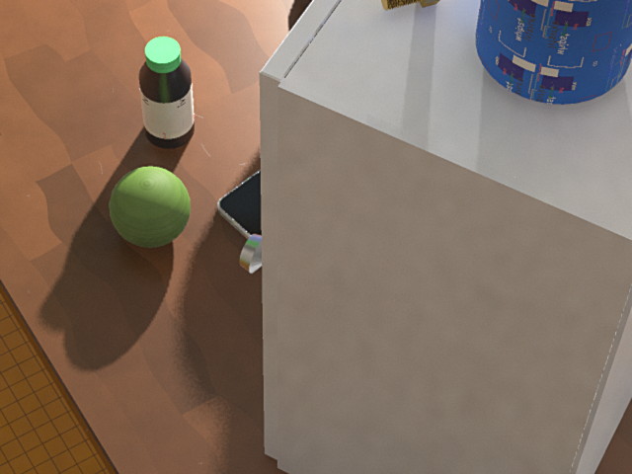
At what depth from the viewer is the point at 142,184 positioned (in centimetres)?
137.5

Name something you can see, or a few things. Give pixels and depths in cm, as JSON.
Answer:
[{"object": "bottle", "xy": [166, 95], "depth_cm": 142.1}]

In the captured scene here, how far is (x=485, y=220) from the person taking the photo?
91.2 centimetres

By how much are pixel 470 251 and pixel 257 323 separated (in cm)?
46.5

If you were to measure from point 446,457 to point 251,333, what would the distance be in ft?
0.920

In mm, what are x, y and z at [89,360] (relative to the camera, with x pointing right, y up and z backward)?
(-188, -103, -1357)

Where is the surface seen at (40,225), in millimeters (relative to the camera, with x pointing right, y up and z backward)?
(-241, 10, -1434)

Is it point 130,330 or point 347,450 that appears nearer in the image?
point 347,450

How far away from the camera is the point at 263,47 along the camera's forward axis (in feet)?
5.100

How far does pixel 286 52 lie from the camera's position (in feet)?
3.049

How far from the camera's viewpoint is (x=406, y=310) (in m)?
1.026

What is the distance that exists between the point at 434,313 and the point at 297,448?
0.939 ft

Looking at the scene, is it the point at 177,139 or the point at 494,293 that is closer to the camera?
the point at 494,293

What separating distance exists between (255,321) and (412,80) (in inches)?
19.71

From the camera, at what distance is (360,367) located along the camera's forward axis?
111.2 cm

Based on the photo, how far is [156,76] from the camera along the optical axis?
1.413 meters

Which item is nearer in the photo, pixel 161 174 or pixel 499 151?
pixel 499 151

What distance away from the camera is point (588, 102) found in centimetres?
91.3
